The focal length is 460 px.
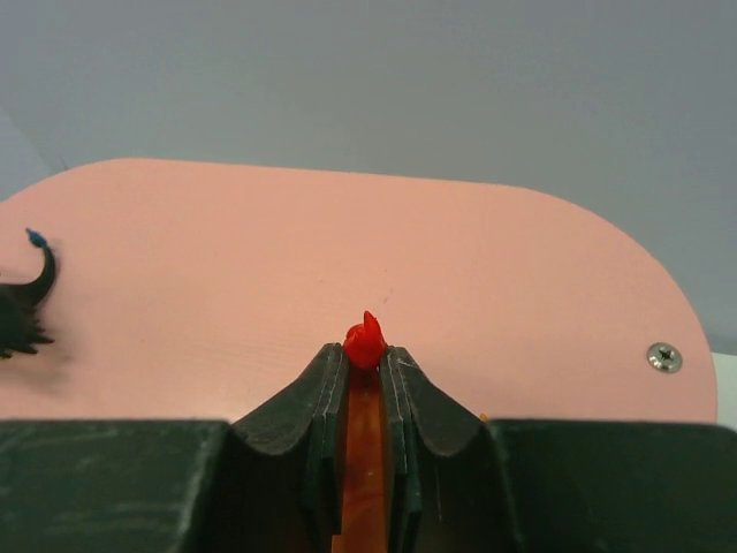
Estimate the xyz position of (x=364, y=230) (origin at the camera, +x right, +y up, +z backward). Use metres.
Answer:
(-0.001, 0.023, -0.235)

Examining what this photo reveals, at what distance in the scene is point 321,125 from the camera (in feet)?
1.538

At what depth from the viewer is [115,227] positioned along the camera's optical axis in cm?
25.7

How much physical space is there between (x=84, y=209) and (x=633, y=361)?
11.80 inches

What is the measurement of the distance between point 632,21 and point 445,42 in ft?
0.439

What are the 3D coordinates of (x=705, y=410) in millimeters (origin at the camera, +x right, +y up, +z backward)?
(127, -51, -168)

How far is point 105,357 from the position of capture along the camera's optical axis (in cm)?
20.9

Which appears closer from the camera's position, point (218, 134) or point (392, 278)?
point (392, 278)

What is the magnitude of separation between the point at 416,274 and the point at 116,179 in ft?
0.659

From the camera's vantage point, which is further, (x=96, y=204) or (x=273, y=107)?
(x=273, y=107)

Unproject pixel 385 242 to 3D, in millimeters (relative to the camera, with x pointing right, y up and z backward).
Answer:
(10, 16, -230)

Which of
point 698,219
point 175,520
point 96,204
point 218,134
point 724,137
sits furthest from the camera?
point 218,134

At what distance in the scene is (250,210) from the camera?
0.253 metres

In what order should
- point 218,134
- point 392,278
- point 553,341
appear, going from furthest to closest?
point 218,134
point 392,278
point 553,341

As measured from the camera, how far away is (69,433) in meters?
0.039

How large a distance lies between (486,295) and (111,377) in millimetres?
173

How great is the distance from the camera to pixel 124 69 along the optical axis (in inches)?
19.15

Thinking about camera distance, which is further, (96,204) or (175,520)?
(96,204)

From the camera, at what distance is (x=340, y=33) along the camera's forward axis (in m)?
0.386

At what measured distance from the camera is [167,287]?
0.228m

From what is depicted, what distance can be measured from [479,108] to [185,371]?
333 mm

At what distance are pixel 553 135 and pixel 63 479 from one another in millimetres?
437

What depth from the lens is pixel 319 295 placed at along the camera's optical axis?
0.215 meters
